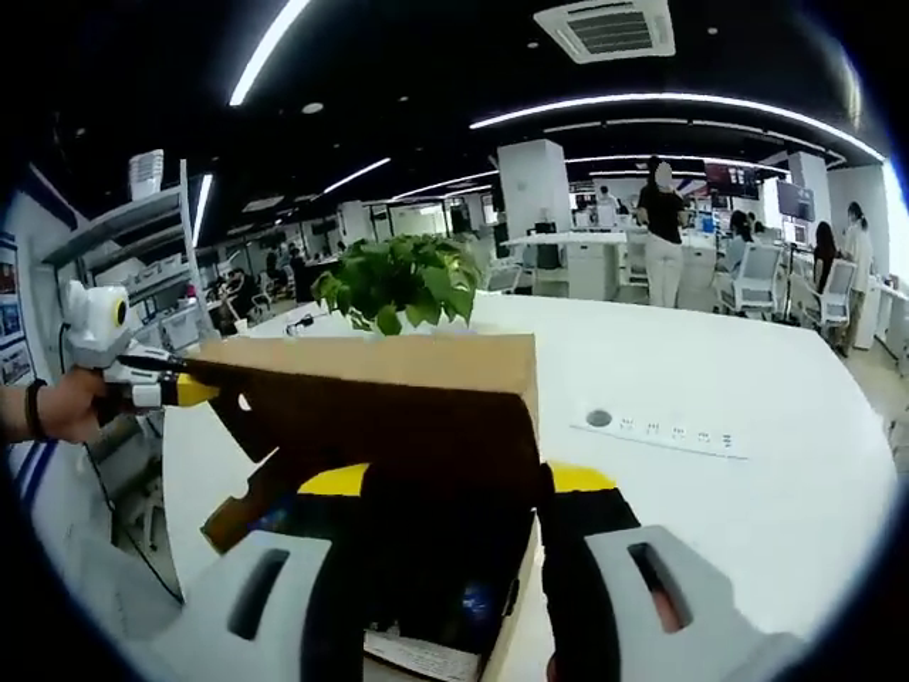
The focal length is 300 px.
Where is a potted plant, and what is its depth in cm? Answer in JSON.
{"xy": [418, 277], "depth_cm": 58.6}
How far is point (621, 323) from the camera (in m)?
0.699
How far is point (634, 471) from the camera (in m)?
0.290
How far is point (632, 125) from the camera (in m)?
3.332
